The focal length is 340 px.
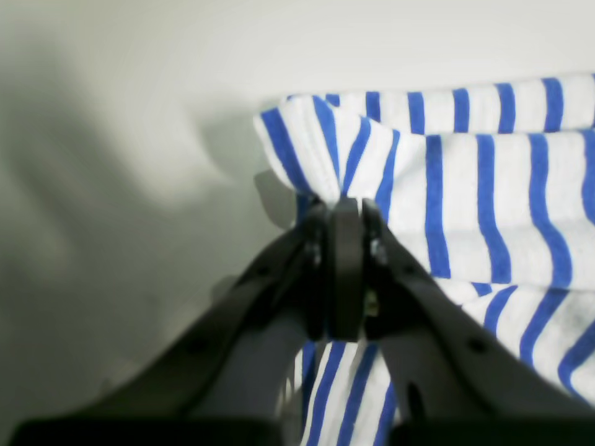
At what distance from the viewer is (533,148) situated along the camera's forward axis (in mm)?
130

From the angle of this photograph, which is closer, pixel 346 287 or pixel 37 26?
pixel 346 287

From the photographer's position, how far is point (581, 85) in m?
0.12

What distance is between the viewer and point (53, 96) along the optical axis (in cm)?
19.6

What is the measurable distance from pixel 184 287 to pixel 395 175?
117mm

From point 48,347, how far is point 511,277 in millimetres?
245

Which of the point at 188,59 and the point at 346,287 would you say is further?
the point at 188,59

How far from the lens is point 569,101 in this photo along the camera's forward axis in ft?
0.41

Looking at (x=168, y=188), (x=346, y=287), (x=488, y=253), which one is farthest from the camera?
(x=168, y=188)

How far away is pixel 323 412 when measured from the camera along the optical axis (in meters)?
0.14

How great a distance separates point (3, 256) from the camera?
8.39 inches

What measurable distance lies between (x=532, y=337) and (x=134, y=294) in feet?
0.63

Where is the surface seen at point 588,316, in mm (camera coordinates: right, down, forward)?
(121, 39, 125)

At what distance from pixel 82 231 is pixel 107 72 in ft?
0.28

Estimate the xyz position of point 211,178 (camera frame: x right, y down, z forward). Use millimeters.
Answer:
(-41, -21, 171)

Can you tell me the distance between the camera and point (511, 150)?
132mm

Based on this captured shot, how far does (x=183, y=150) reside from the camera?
6.89 inches

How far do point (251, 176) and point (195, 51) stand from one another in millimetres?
67

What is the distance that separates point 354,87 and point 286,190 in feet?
0.18

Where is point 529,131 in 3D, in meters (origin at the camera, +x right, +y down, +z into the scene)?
(0.098, -0.039, 0.131)

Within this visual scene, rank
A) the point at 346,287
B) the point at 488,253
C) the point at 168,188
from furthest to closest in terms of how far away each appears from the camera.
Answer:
the point at 168,188 > the point at 488,253 > the point at 346,287

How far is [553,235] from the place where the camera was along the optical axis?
5.11 inches

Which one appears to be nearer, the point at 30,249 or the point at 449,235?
the point at 449,235
